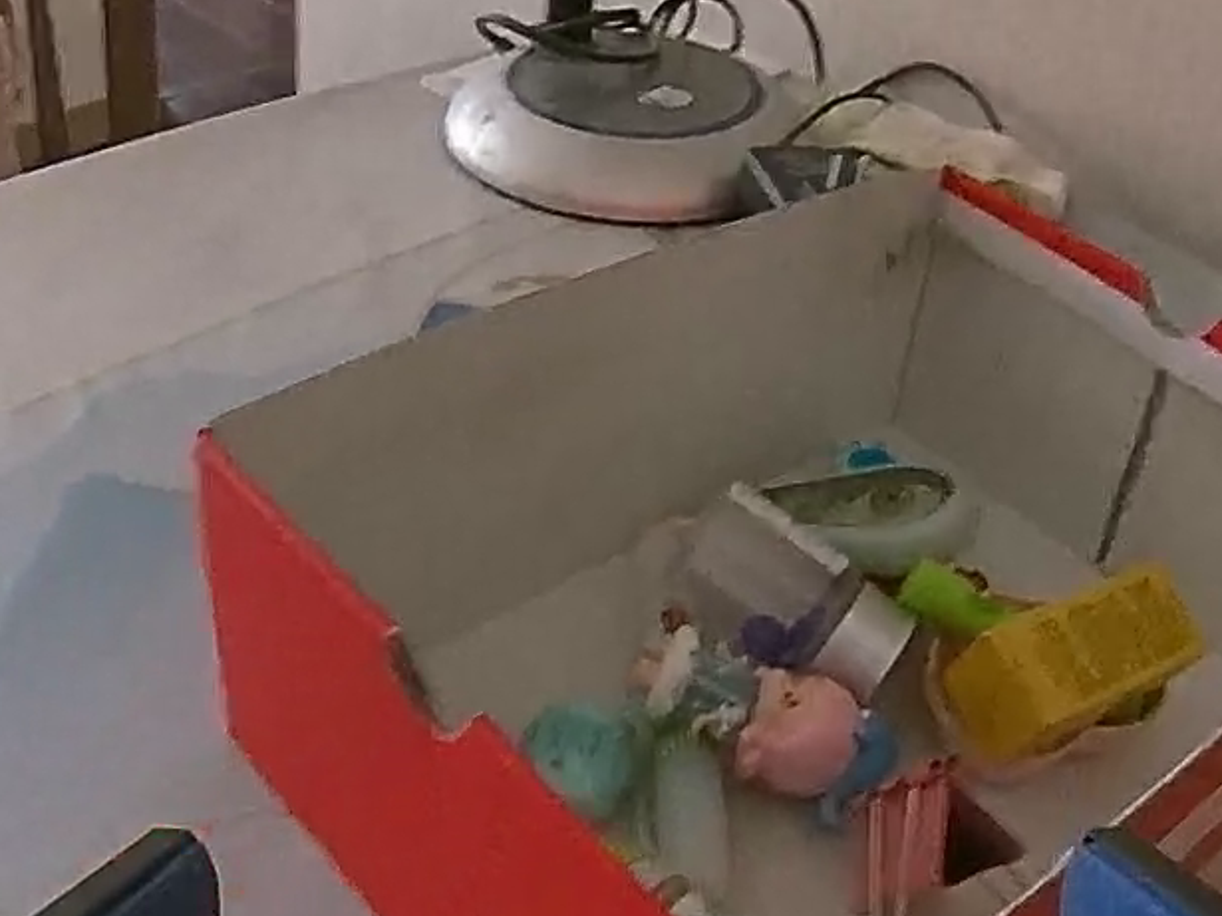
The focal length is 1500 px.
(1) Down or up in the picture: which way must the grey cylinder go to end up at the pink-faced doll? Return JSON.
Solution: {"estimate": "down"}
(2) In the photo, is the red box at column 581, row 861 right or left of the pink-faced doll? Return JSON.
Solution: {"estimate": "left"}
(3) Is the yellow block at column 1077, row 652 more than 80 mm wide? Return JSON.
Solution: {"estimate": false}
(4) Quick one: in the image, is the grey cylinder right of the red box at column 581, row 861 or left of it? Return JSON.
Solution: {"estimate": "right"}
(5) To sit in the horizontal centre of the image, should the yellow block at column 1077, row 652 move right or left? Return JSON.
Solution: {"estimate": "left"}
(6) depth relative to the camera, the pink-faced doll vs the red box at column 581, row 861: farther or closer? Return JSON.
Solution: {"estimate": "farther"}
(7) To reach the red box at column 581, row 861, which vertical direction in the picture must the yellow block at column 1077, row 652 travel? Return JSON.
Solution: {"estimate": "down"}
